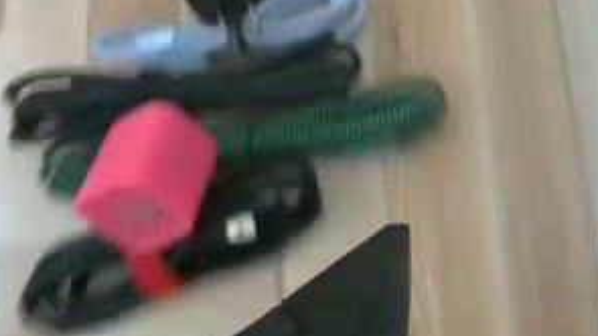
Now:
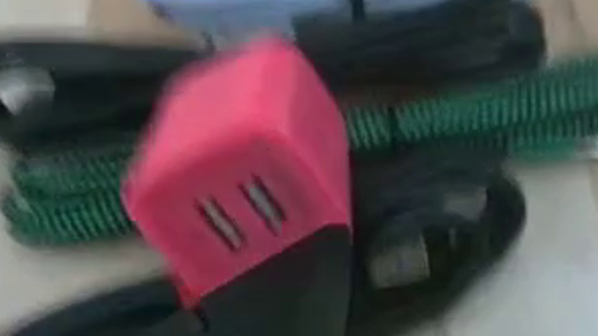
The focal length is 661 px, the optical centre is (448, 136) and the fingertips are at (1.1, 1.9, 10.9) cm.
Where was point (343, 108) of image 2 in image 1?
[217, 131]
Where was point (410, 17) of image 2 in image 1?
[268, 59]
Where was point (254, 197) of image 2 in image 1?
[138, 209]
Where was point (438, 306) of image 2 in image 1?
[268, 253]
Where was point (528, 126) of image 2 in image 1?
[334, 141]
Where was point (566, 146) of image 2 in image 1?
[364, 149]
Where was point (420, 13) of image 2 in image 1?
[274, 56]
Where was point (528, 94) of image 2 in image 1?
[336, 120]
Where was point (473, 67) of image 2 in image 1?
[306, 94]
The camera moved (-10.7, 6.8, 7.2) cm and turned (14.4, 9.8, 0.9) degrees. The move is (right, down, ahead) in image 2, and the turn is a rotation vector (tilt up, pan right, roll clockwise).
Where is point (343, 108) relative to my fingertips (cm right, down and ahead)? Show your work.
In image 1: (217, 131)
Lens distortion: small
Without the rotation = (217, 131) rotated by (-14.4, -9.8, -0.9) degrees = (71, 313)
Shift in x = 71 - 343 = -272 px
Pixels from centre = 71 - 448 = -377 px
Depth = (focal length * move right - pixels from centre * move ahead) / shift = (661 * (-10.7) - (-377) * 7.2) / (-272) = (-7072.7 - (-2714.4)) / (-272) = -4358.3 / (-272) = 16.0 cm
Right of the camera = (x - centre x) * depth / focal length = (343 - 448) * 16.0 / 661 = -2.5 cm
Down from the camera = (y - centre y) * depth / focal length = (108 - 136) * 16.0 / 661 = -0.7 cm
Offset = (right, down, depth) - fingertips = (-2.5, -0.7, 16.0) - (1.1, 1.9, 10.9) = (-3.6, -2.6, 5.1) cm
Between the fingers? no
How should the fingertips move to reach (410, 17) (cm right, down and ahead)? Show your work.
In image 1: (268, 59)
Lens distortion: small
Without the rotation = (268, 59) rotated by (-14.4, -9.8, -0.9) degrees = (138, 231)
Shift in x = 138 - 410 = -272 px
Pixels from centre = 138 - 448 = -310 px
Depth = (focal length * move right - pixels from centre * move ahead) / shift = (661 * (-10.7) - (-310) * 7.2) / (-272) = (-7072.7 - (-2232)) / (-272) = -4840.7 / (-272) = 17.8 cm
Right of the camera = (x - centre x) * depth / focal length = (410 - 448) * 17.8 / 661 = -1.0 cm
Down from the camera = (y - centre y) * depth / focal length = (17 - 136) * 17.8 / 661 = -3.2 cm
Offset = (right, down, depth) - fingertips = (-1.0, -3.2, 17.8) - (1.1, 1.9, 10.9) = (-2.1, -5.1, 6.9) cm
Between the fingers? no
